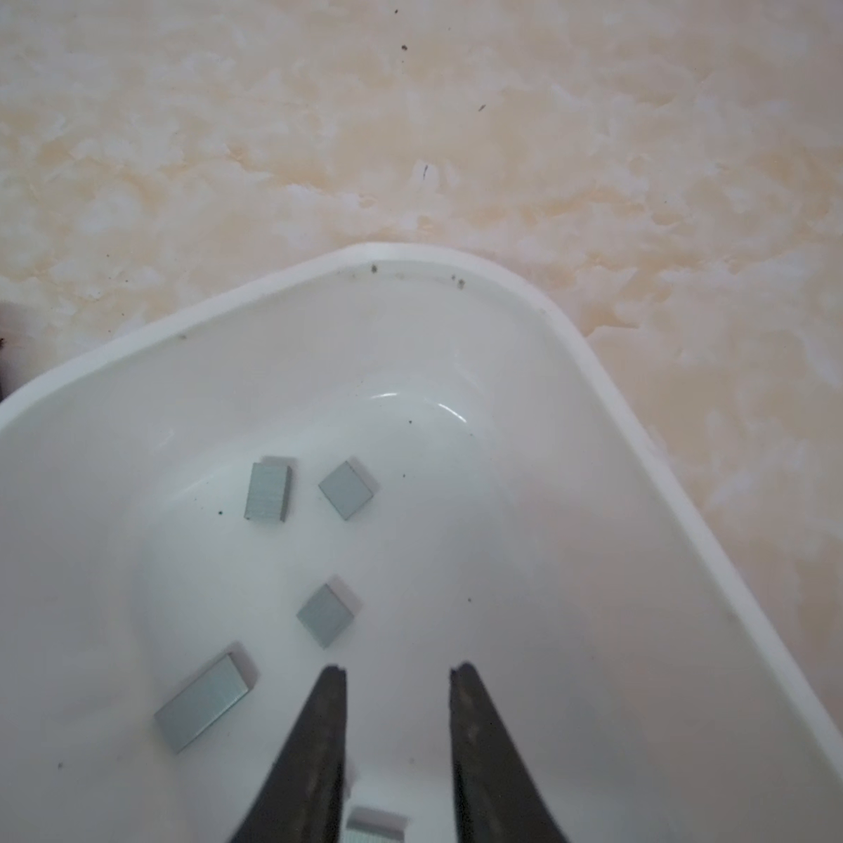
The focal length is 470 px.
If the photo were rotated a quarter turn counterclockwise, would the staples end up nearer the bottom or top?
Bottom

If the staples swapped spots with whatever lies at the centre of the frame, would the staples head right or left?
Right

